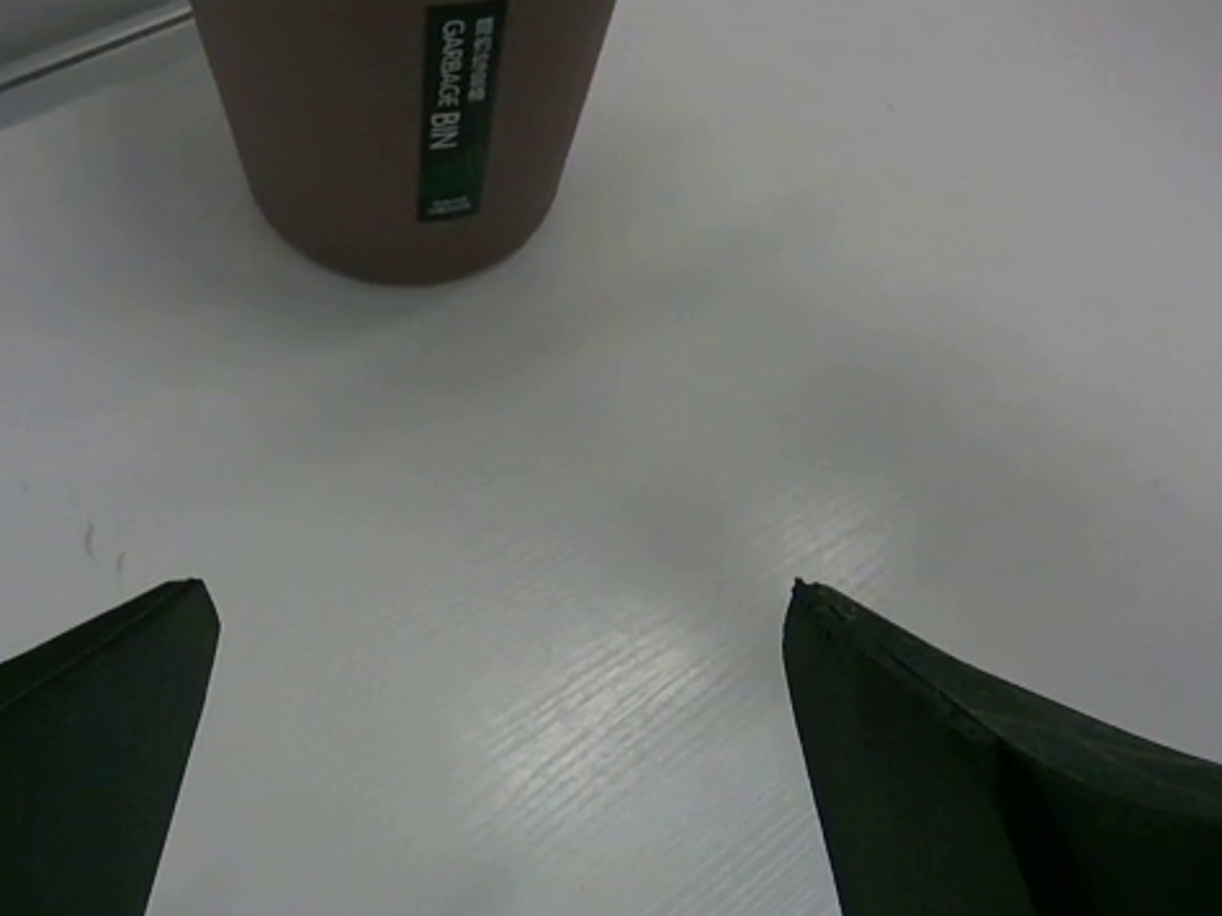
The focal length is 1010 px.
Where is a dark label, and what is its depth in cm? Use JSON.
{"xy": [464, 34], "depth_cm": 33.1}
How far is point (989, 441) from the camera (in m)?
0.48
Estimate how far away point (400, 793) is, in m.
0.39
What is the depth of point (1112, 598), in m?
0.46
